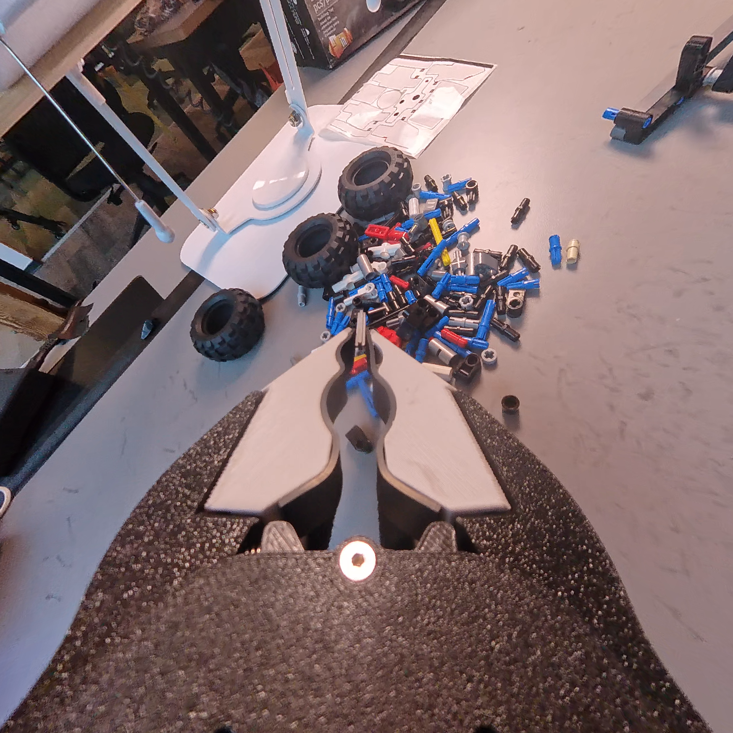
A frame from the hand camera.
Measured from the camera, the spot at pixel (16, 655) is 0.197 m away.
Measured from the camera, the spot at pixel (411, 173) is 0.218 m away.
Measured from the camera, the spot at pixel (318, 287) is 0.219 m away.
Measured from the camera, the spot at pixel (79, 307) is 0.368 m away.
